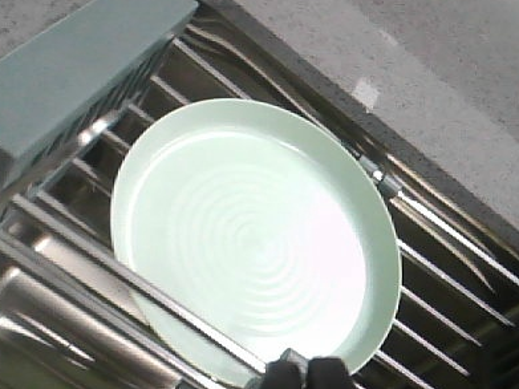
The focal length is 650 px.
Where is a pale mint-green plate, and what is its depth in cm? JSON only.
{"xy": [255, 242], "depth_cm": 40.2}
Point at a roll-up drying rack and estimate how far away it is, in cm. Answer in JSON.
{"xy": [479, 348], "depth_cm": 49.8}
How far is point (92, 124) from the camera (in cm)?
37.5
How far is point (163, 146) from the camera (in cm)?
38.5
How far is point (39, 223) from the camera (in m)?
0.293
